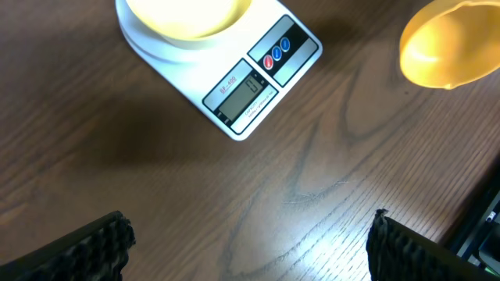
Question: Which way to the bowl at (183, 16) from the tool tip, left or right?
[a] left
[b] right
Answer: a

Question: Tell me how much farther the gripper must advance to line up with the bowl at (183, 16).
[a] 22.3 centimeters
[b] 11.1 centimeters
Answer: a

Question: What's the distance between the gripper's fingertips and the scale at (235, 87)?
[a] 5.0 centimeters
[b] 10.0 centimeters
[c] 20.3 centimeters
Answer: c

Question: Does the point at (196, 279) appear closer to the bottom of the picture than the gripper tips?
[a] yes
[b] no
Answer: a

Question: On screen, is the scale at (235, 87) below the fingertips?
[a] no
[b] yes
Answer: a

